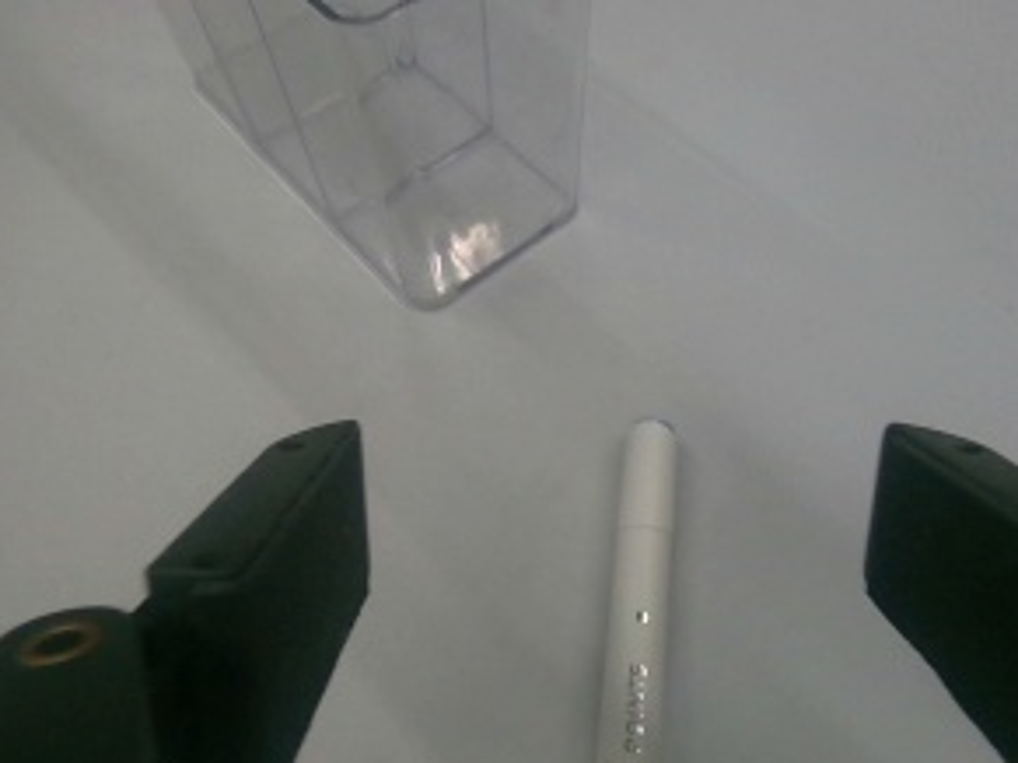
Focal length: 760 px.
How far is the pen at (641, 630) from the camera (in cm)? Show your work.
True span ≈ 1.2 cm
Edge pixels: (612, 629), (668, 632)
Apparent span = √((668 − 612)² + (632 − 629)²) = 56 px
Depth = focal length × true span / apparent span = 760 × 1.2 / 56 = 16.3 cm
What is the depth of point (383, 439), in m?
0.19
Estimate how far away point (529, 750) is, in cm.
15.9
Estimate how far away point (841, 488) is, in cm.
18.7
